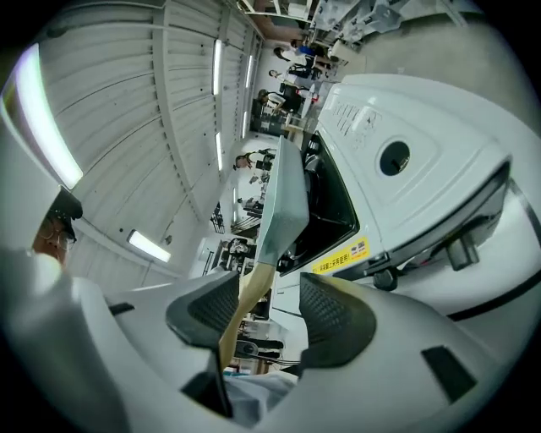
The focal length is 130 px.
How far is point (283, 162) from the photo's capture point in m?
0.148

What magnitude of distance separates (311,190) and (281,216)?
0.290 feet

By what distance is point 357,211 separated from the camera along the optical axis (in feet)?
0.287

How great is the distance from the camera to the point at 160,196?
2.095 meters

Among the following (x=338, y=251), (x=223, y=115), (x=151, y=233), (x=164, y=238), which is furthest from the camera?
(x=223, y=115)

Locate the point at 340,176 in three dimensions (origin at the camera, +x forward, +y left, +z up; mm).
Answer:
(117, -71, 36)

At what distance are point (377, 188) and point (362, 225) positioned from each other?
2.9cm

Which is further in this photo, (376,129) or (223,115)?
(223,115)

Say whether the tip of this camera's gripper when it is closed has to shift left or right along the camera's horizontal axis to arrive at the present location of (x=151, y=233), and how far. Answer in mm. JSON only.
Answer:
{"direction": "left", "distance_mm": 2375}

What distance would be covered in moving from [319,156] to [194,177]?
388.6cm

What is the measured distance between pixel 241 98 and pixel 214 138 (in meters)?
2.127

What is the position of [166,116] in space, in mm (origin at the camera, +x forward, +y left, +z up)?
(1457, 1711, 1588)

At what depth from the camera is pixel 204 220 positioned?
4194 millimetres

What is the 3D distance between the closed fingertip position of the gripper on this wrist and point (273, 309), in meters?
0.540

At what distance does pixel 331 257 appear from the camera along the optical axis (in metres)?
0.112

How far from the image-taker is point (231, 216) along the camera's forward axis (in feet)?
15.062

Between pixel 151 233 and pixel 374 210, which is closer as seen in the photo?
pixel 374 210

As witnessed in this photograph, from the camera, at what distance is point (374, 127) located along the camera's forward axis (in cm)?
7.1

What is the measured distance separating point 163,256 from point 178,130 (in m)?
2.542

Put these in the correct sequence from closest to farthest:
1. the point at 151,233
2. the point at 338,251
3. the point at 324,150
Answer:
the point at 338,251 < the point at 324,150 < the point at 151,233

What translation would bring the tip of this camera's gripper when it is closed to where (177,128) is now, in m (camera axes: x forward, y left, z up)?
(1.875, 1.869, 1.743)

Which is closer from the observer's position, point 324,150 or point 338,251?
point 338,251

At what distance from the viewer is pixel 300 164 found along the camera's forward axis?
0.167 m

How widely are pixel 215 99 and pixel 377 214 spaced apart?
177.17 inches

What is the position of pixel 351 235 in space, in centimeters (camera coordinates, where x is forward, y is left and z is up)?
(9.1, -6.4, -1.9)

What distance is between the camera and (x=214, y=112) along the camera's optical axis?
3022 mm

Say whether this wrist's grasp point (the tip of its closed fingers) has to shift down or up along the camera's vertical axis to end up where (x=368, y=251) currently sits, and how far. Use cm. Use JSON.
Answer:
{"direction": "up", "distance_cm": 2.5}
